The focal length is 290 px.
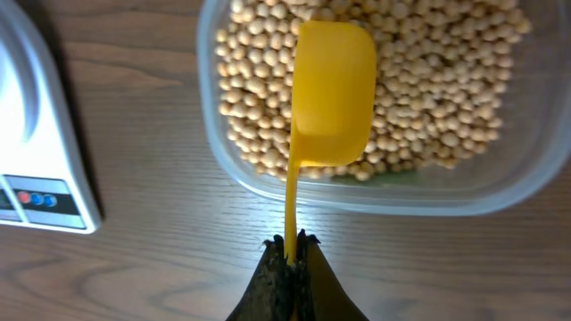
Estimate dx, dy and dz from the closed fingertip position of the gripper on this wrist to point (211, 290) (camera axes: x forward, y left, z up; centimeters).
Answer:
(19.0, 7.0, -9.5)

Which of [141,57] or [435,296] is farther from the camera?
[435,296]

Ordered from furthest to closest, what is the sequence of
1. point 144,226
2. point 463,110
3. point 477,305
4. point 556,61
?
point 144,226
point 477,305
point 463,110
point 556,61

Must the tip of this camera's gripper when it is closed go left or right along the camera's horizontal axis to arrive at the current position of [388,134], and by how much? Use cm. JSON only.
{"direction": "right", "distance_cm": 5.7}

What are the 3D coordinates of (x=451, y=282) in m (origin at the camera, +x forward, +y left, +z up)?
(0.231, -0.136, -0.099)

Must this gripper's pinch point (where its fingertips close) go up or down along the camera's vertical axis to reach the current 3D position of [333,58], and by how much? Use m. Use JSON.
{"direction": "up", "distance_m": 0.071}

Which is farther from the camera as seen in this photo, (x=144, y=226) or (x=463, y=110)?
(x=144, y=226)

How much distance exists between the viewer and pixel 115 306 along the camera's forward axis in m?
0.32

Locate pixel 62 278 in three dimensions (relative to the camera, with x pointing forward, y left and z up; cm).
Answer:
(32.4, 24.9, -13.5)

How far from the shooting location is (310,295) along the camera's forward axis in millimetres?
61

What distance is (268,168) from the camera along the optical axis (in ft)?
0.50

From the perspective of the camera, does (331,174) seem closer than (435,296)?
Yes

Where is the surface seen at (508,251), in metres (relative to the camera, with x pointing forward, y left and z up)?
(0.213, -0.167, -0.068)

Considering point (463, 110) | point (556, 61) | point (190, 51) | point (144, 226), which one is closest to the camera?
point (556, 61)

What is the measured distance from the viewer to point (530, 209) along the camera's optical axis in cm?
19.9

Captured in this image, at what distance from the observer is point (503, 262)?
0.22 meters

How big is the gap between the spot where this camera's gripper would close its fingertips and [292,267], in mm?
22

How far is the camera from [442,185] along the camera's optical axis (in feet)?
0.48

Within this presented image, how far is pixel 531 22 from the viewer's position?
0.12 meters

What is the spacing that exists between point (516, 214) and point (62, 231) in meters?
0.41

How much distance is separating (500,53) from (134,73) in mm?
235

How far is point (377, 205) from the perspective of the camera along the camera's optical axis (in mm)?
146

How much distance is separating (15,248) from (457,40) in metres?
0.45

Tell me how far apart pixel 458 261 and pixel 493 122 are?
0.13 metres

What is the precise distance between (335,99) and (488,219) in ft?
0.59

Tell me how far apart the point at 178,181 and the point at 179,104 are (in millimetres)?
67

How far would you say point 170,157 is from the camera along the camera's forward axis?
24.1 centimetres
